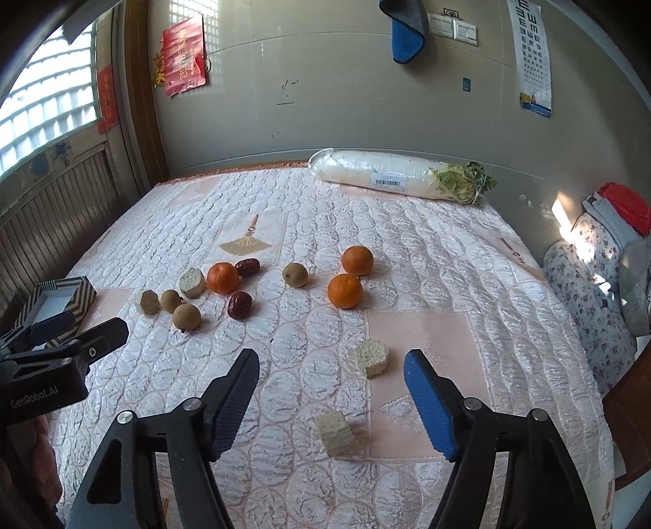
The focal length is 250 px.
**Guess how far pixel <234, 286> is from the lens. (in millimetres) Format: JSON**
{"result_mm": 247}

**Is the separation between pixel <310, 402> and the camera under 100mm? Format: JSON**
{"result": false}

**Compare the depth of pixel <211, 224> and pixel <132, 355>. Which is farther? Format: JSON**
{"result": "pixel <211, 224>"}

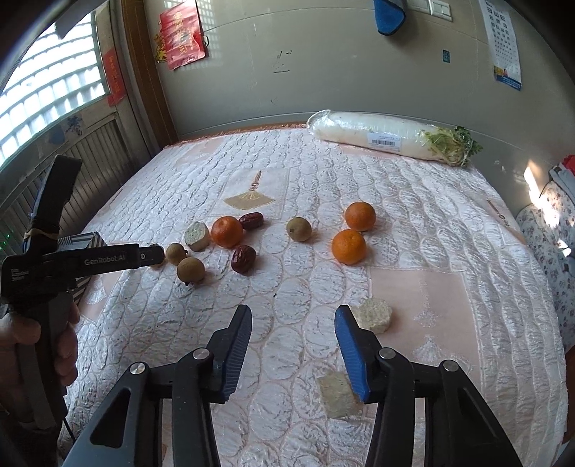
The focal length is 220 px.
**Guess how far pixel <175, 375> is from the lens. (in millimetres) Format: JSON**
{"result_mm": 61}

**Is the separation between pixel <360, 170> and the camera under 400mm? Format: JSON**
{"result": true}

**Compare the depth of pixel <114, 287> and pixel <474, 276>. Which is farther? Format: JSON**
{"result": "pixel <114, 287>"}

